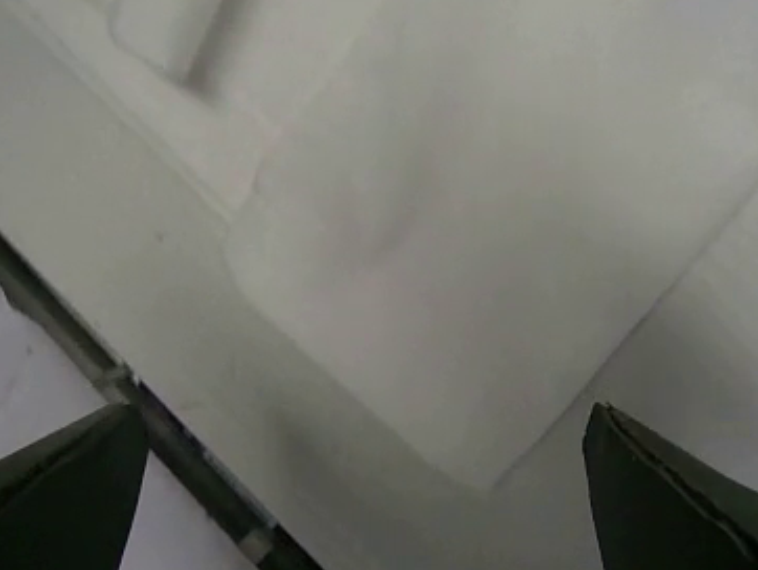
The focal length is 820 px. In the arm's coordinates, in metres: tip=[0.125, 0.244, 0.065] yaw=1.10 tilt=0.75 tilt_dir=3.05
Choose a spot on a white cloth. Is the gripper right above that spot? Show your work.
White cloth: pixel (633, 1)
Spot straight below the gripper: (440, 364)
Offset right in the image ≈ 0.040 m
Offset up in the image ≈ 0.079 m
Image right, in the arm's axes = (cos(yaw), sin(yaw)) = (cos(1.10), sin(1.10)) = (0.454, 0.891)
Image up, in the arm's axes = (-sin(yaw), cos(yaw)) = (-0.891, 0.454)
Move = offset right × image right + offset up × image up = 0.040 × (0.454, 0.891) + 0.079 × (-0.891, 0.454) = (-0.052, 0.072) m
Goal = tip + move = (0.125, 0.244) + (-0.052, 0.072) = (0.073, 0.316) m
Distance to move = √((-0.052)² + 0.072²) = 0.089 m
Lined up (within 0.02 m)? 0.089 ≥ 0.02, so no
